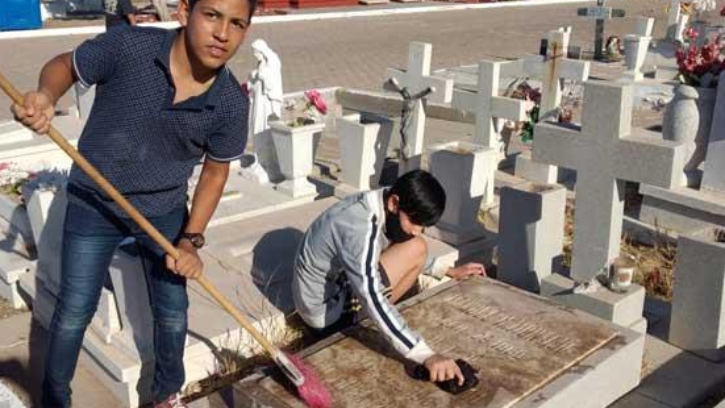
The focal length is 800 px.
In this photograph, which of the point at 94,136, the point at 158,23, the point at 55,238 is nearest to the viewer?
the point at 94,136

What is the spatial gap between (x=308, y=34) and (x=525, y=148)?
10852mm

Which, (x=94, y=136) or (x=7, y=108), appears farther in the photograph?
(x=7, y=108)

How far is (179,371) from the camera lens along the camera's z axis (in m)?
2.91

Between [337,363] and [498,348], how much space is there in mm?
636

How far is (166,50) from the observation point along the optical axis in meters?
2.49

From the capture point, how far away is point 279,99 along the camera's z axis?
244 inches

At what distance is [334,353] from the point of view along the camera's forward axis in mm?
3108

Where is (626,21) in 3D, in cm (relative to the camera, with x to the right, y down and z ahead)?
(679, -469, 2113)

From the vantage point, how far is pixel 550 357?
3.08 meters

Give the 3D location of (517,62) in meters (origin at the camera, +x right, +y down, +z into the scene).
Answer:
(1.76, -1.60, 9.24)

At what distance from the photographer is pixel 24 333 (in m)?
3.99

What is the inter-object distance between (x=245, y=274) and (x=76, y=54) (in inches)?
72.7

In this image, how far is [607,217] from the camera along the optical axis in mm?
3744

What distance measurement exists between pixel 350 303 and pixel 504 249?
3.20 ft

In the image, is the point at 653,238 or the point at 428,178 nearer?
the point at 428,178

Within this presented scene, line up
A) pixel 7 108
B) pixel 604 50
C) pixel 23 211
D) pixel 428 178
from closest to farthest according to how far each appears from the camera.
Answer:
pixel 428 178, pixel 23 211, pixel 7 108, pixel 604 50

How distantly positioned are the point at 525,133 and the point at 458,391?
16.1ft

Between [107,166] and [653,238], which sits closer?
[107,166]

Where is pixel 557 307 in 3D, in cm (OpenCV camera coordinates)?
(84, 45, 350)

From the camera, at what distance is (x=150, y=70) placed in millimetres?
2478

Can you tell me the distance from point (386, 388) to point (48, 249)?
6.48ft

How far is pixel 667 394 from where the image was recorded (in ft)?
10.7
